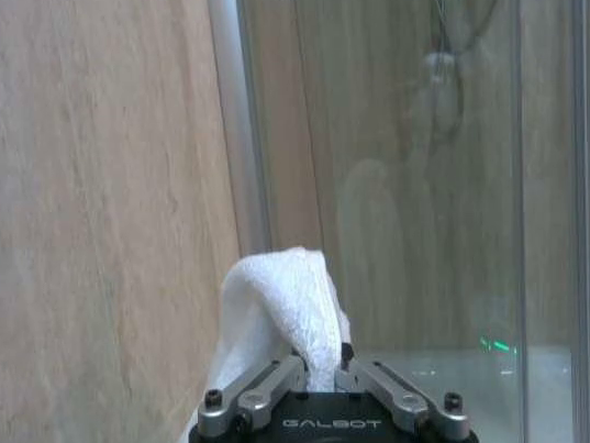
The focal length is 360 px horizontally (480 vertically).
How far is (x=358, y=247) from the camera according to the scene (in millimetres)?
489

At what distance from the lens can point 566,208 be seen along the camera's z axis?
420 millimetres

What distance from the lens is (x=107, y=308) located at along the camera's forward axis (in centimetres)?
28.5

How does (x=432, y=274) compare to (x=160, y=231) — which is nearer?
(x=160, y=231)

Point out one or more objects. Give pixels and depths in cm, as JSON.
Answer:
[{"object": "towel", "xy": [281, 307], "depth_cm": 16.5}]

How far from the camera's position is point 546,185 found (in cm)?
42.1

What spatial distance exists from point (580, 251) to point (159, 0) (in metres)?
0.530

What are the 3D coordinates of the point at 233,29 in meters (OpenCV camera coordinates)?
(-0.081, -0.193, 0.485)

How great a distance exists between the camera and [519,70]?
16.49 inches

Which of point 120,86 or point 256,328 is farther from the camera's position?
point 120,86

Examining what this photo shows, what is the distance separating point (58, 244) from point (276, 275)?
0.572ft

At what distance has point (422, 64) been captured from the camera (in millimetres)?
447

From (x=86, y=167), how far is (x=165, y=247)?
98mm

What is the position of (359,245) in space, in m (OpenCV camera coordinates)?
(0.090, 0.024, 0.488)

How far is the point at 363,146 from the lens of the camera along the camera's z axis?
475mm

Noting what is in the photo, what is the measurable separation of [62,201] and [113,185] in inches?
1.89

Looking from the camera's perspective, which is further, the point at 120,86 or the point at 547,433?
the point at 547,433

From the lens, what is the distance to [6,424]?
212 millimetres
